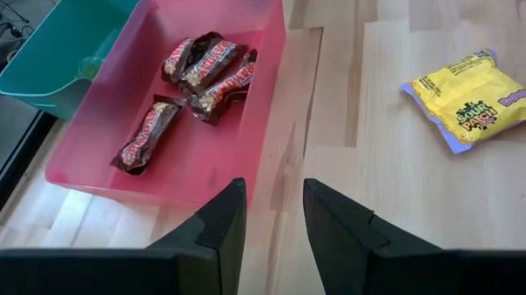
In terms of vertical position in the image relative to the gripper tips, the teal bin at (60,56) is further up.
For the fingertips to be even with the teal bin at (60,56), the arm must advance 319 mm.
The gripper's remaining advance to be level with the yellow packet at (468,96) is 121 mm.
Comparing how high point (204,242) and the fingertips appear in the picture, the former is lower.
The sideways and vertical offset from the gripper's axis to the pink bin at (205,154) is 55 mm to the left and 56 mm down.
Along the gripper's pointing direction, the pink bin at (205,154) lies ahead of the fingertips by 170 mm.
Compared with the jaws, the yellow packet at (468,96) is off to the right.
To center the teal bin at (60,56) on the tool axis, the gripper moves 282 mm to the left and 33 mm up.
